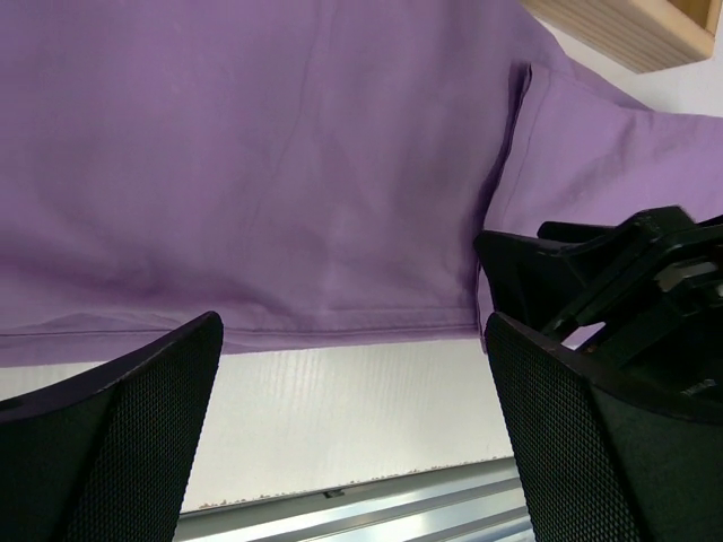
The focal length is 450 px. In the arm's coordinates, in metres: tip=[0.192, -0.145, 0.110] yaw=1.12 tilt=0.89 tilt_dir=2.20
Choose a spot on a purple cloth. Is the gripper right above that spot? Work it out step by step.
Purple cloth: at (279, 166)
Going straight down, the gripper lands at: (265, 291)
Error right in the image ≈ 0.007 m
Error up in the image ≈ 0.062 m
Image right, in the arm's axes = (cos(yaw), sin(yaw)) = (cos(1.12), sin(1.12)) = (0.436, 0.900)
Image up, in the arm's axes = (-sin(yaw), cos(yaw)) = (-0.900, 0.436)
Move = error right · image right + error up · image up = 0.007 · (0.436, 0.900) + 0.062 · (-0.900, 0.436) = (-0.053, 0.033) m
Target = tip + move = (0.192, -0.145) + (-0.053, 0.033) = (0.139, -0.112) m
Length of the move = √((-0.053)² + 0.033²) = 0.062 m
Lined up (within 0.02 m)? 0.062 ≥ 0.02, so no
